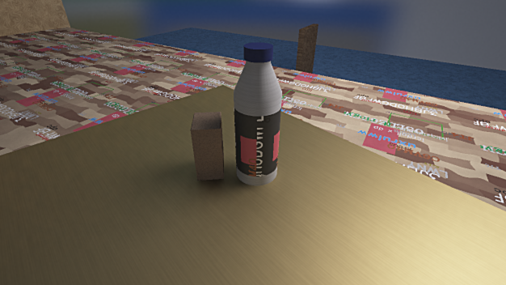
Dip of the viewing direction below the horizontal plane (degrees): 34
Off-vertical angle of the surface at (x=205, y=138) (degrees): 0
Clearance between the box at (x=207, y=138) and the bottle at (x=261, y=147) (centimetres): 1.6
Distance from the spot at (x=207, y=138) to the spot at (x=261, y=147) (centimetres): 6.3
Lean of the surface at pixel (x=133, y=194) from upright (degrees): 90
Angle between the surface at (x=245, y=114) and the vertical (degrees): 0
